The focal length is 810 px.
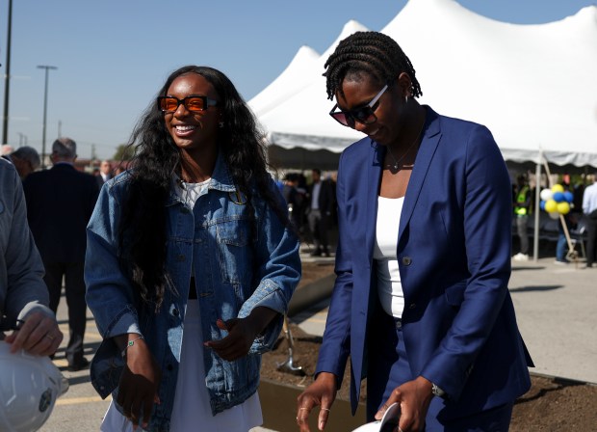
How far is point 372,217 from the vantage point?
2404 mm

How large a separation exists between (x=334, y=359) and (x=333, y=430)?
2.53 meters

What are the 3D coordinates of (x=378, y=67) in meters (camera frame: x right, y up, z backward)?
(0.24, 0.44, -2.38)

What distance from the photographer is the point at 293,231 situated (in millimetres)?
2873

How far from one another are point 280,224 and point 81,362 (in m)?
4.96

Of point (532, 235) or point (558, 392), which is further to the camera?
point (532, 235)

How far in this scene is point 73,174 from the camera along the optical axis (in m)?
7.48

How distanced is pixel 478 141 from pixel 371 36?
1.57ft

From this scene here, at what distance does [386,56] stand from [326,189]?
14926 millimetres

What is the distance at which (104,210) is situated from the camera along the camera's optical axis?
2.65 meters

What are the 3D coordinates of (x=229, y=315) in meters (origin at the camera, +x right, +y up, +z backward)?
(-0.23, -0.33, -2.68)

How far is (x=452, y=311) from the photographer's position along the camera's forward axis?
2.31 metres

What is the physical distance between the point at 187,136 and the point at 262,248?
465 millimetres

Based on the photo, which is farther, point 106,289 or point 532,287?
point 532,287

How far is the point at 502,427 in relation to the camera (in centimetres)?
235

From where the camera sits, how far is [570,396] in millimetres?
5051

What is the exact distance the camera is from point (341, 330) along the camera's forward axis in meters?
2.51

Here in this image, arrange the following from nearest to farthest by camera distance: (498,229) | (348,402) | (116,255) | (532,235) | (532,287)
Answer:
(498,229) < (116,255) < (348,402) < (532,287) < (532,235)

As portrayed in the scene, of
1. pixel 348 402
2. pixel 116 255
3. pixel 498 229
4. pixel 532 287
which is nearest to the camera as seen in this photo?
pixel 498 229

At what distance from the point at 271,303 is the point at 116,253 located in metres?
0.53

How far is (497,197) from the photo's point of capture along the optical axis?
7.36 ft

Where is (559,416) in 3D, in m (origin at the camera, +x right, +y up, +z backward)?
(1.54, -1.18, -4.76)

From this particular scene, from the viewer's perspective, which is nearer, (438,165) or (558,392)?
(438,165)
